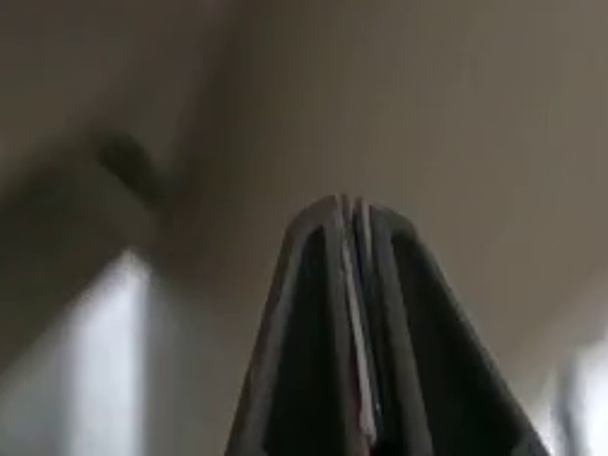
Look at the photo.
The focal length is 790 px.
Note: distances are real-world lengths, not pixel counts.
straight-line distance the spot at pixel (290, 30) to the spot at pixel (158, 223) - 25 cm
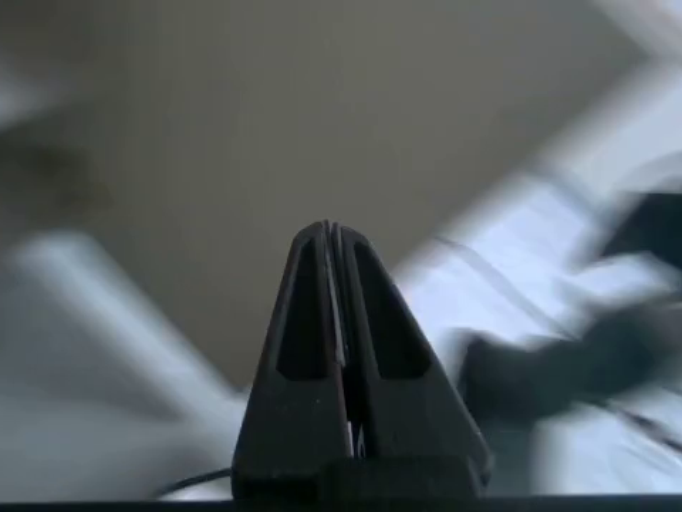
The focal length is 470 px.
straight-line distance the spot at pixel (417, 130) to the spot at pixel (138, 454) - 59 cm
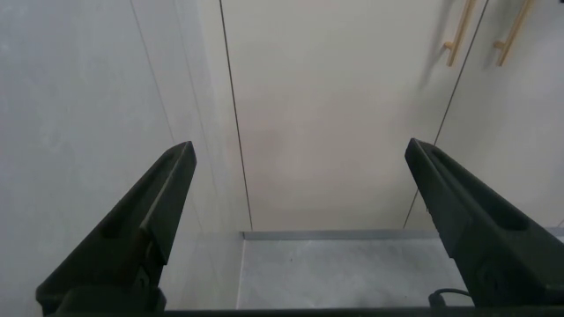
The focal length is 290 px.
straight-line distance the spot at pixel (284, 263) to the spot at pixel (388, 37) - 57 cm
